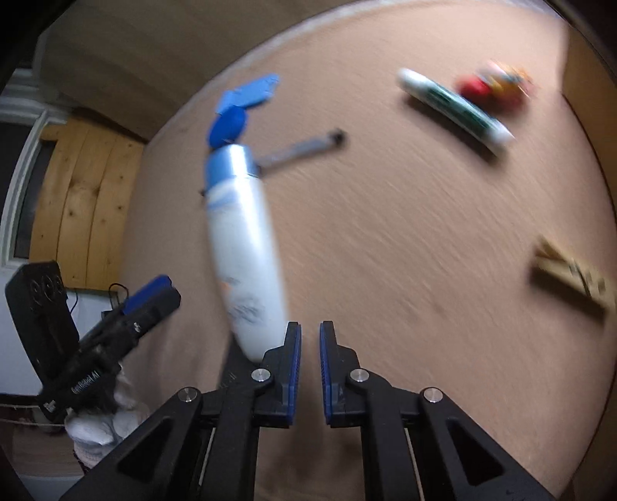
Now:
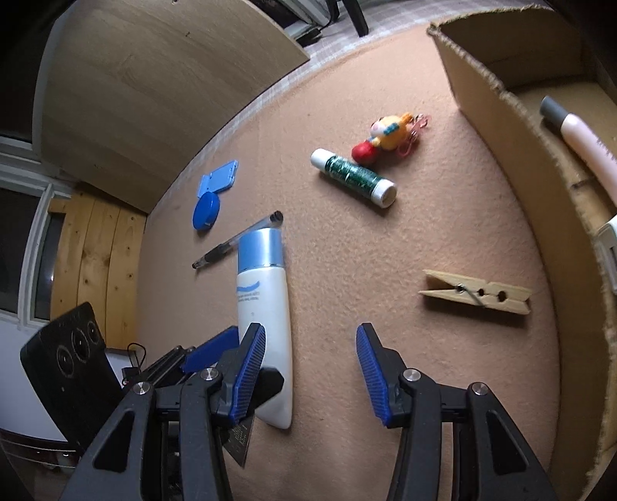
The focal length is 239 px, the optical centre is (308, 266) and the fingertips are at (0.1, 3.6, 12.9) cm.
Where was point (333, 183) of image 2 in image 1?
[425, 112]
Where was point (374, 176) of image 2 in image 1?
[486, 116]
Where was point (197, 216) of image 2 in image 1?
[214, 133]
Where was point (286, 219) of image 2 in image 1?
[354, 141]
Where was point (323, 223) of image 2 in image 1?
[410, 154]
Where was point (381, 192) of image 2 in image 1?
[498, 135]
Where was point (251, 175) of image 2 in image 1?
[298, 90]
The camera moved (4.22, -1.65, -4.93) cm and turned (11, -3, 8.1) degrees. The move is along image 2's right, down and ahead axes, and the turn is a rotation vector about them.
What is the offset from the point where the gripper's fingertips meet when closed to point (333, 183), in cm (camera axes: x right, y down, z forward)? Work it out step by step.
Same point in image 1: (425, 112)
Lens distortion: too large to triangulate
Estimated depth ≈ 16.6 cm
Right of the camera ≈ 1.8 cm
Down from the camera ≈ -6.0 cm
Offset = (right, down, depth) - fingertips = (1.8, -6.0, 16.6) - (0.1, 3.6, 12.9) = (1.7, -9.6, 3.7) cm
Between the fingers? no
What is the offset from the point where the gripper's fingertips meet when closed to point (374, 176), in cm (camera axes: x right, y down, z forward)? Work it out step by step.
Same point in image 1: (486, 116)
Lens distortion: too large to triangulate
Estimated depth ≈ 13.0 cm
Right of the camera ≈ 3.9 cm
Down from the camera ≈ -5.3 cm
Offset = (right, down, depth) - fingertips = (3.9, -5.3, 13.0) - (0.1, 3.6, 12.9) = (3.8, -8.9, 0.1) cm
Between the fingers? no
